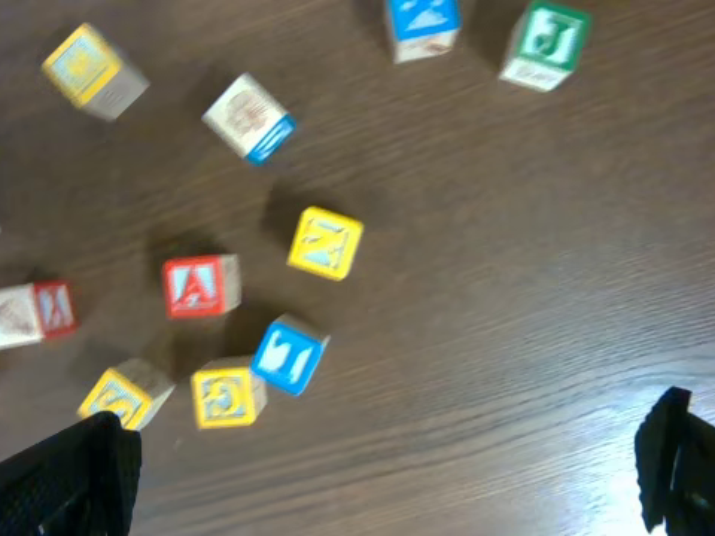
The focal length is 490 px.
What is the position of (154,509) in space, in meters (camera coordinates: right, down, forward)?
(-0.124, 0.148, 0.296)

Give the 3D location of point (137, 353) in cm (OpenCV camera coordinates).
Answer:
(-13.3, 5.2, 29.4)

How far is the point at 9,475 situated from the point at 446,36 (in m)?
0.26

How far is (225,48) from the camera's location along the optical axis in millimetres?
286

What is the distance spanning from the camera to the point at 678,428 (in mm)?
82

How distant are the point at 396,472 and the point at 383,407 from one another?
4.1cm

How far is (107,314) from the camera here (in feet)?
0.97

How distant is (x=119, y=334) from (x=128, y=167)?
0.10 m

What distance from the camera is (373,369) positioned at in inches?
11.34

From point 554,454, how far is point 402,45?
25.0cm

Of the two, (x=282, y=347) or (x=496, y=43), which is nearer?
(x=282, y=347)

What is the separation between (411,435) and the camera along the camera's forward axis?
288 millimetres

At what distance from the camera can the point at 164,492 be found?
295mm

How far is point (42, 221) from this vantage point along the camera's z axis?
0.963ft

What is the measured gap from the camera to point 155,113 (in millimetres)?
289

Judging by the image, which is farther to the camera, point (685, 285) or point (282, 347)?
point (685, 285)

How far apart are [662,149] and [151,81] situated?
11.99 inches

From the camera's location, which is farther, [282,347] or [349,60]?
[349,60]

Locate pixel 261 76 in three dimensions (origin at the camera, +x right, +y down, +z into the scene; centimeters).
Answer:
(-5.7, -11.3, 28.5)

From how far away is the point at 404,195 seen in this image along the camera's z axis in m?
0.28

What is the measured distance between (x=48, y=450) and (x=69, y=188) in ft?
0.87
